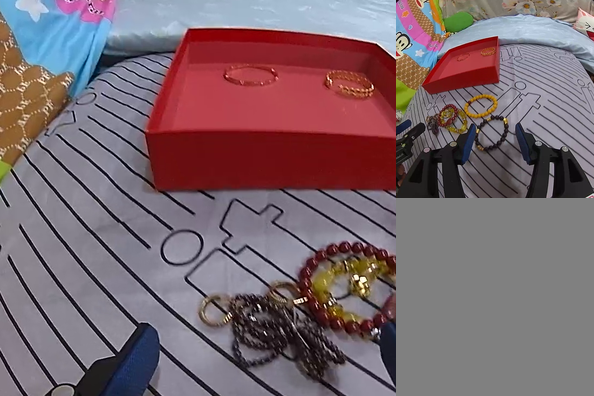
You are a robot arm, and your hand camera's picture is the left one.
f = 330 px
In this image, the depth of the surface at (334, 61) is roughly 0.376 m.
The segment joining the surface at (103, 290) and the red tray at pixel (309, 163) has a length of 0.150 m.
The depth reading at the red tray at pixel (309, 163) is 0.207 m.
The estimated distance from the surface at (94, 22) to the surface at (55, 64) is 0.117 m.
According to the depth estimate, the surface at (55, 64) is 0.381 m from the camera.
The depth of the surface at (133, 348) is 0.095 m.
